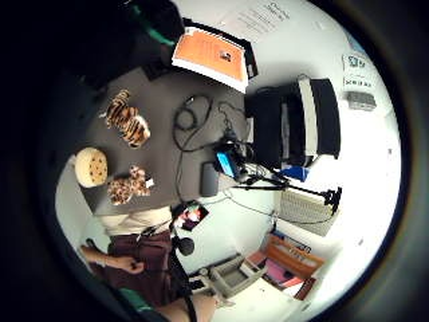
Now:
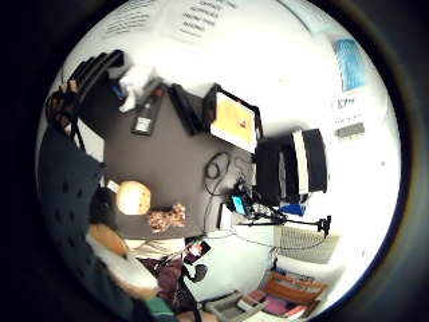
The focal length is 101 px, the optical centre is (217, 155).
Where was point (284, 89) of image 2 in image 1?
[280, 20]
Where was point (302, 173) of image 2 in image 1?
[309, 130]
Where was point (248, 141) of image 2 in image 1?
[235, 78]
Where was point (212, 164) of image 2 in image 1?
[184, 111]
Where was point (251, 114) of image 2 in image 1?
[239, 49]
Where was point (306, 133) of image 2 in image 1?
[315, 82]
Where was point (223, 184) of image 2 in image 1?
[201, 137]
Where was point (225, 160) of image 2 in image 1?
[205, 106]
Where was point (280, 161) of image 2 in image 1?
[283, 115]
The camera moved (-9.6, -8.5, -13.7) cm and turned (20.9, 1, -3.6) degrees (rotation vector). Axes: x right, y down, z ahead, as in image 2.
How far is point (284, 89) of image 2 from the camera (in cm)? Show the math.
Same point in image 1: (280, 20)
Lens distortion: too large to triangulate
Depth by eye: about 44.0 cm
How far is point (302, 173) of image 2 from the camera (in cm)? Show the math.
Same point in image 1: (309, 130)
Lens distortion: too large to triangulate
Depth by eye: about 63.9 cm
